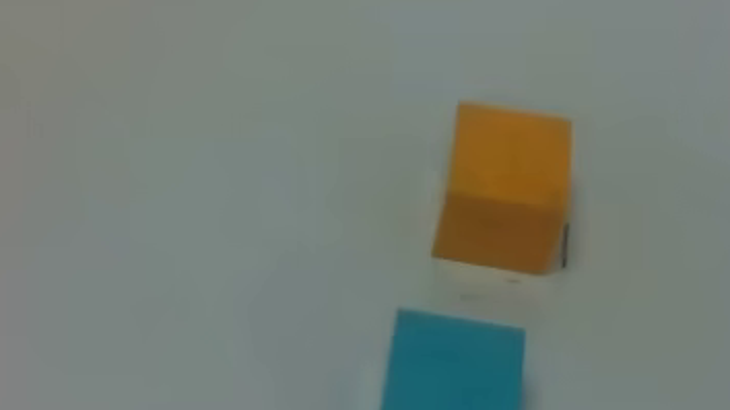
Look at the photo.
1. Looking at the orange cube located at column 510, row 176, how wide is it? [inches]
roughly 1.5 in
